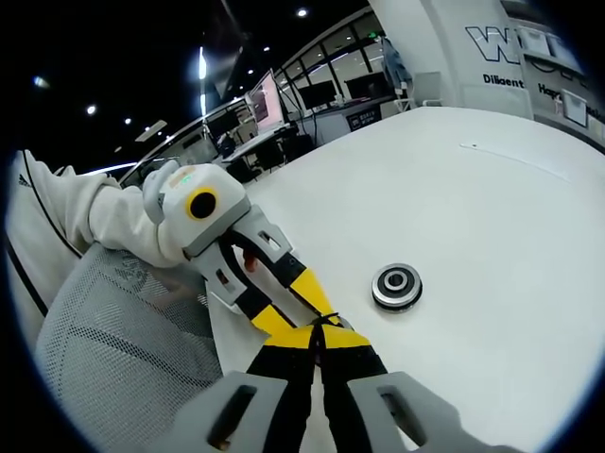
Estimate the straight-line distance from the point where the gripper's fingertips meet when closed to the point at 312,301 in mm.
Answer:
20

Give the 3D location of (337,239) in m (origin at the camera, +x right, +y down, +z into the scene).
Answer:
(0.033, 0.009, 0.251)

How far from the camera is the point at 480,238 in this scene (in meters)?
0.157

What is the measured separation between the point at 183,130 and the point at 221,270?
540.6 centimetres

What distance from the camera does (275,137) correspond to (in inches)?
27.03

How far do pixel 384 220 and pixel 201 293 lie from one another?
0.306 meters

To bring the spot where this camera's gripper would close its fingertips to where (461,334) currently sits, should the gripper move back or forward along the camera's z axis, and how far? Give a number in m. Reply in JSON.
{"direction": "back", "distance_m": 0.021}

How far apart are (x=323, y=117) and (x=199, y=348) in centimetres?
241.0

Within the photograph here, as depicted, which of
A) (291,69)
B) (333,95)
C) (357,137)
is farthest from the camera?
(291,69)

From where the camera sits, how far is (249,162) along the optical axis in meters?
3.514

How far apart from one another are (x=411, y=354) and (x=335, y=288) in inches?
3.94

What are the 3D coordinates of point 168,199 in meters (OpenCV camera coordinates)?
(-0.106, -0.024, 0.121)

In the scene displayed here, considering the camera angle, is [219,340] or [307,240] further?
[307,240]

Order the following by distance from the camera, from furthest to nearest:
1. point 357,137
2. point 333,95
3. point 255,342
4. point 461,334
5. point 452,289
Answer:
1. point 333,95
2. point 357,137
3. point 255,342
4. point 452,289
5. point 461,334

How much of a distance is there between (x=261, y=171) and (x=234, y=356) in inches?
144.63

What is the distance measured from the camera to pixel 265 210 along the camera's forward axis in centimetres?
40.5

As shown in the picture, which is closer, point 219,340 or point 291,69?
point 219,340

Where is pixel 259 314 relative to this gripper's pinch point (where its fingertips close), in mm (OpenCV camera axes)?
(-42, -1, 10)

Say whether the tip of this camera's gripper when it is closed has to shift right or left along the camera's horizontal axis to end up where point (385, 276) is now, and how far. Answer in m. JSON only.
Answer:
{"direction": "right", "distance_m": 0.059}

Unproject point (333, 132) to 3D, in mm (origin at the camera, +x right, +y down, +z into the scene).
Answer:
(260, -1170, 2135)

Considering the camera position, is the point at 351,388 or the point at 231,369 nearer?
the point at 351,388

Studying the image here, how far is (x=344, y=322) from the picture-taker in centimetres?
14.7

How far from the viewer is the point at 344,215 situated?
0.934 feet

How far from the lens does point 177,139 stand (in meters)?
3.826

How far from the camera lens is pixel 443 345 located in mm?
106

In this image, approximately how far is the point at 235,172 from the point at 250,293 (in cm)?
369.0

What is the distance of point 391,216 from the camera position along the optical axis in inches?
9.57
